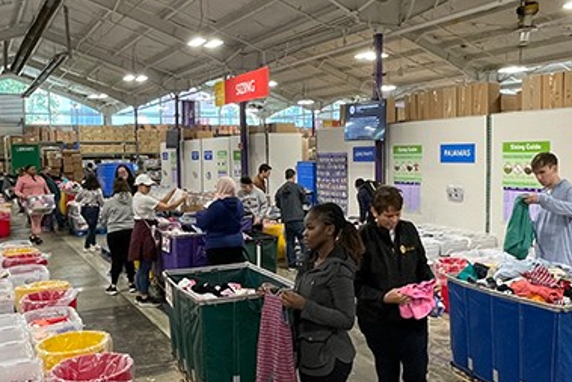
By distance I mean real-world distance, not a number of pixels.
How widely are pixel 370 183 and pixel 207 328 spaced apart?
4564mm

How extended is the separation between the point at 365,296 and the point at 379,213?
1.53 ft

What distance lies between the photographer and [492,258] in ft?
20.7

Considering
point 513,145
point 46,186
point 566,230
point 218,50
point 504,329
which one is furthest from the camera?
point 218,50

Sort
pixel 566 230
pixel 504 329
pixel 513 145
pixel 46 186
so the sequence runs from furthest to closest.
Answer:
pixel 46 186 > pixel 513 145 > pixel 566 230 > pixel 504 329

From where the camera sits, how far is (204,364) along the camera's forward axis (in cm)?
390

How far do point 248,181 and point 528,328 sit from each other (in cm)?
592

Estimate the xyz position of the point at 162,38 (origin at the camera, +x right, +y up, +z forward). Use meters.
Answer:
(-3.59, 4.41, 16.76)

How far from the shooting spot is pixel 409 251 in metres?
3.16

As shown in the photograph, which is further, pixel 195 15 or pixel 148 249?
pixel 195 15

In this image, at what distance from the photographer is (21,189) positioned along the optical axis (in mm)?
12070

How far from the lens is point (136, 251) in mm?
7020

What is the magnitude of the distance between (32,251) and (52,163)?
45.9 ft

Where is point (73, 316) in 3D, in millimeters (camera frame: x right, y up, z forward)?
(-1597, -943, 4260)

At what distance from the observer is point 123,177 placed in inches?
297

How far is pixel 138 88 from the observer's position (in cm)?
2477

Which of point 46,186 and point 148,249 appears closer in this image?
point 148,249

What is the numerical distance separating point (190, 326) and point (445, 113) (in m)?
5.36

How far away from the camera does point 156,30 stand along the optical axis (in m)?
15.6

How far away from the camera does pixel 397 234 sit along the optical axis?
3.17 metres

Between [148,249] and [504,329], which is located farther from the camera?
[148,249]

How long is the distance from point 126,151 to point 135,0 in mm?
10014

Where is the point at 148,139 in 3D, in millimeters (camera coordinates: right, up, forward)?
(-5425, 2014, 22663)
